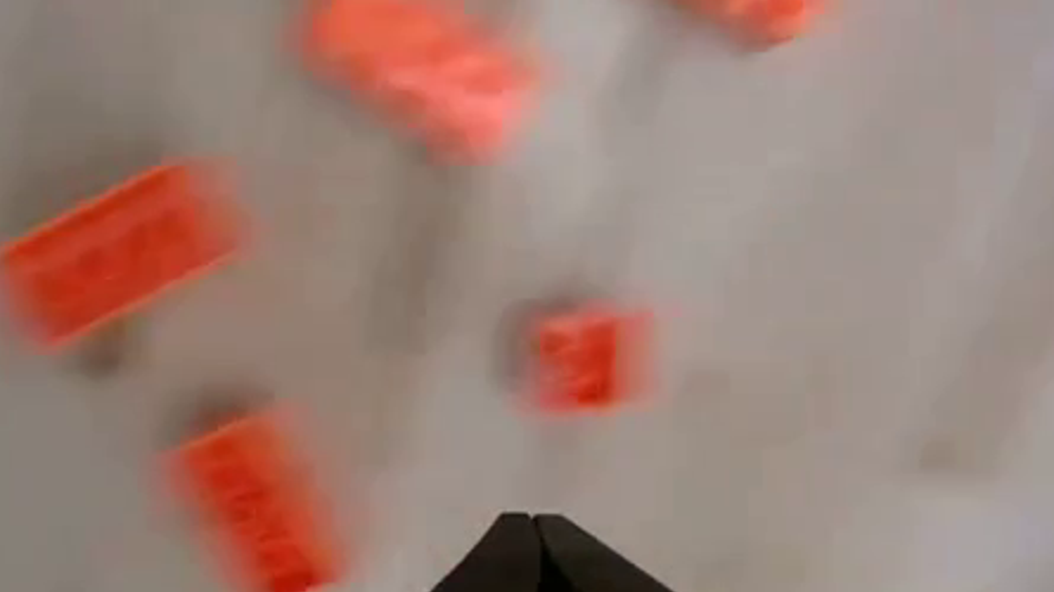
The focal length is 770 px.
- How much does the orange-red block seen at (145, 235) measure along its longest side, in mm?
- 71mm
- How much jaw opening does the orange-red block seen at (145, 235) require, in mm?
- 33mm
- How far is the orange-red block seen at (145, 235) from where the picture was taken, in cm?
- 23.1cm
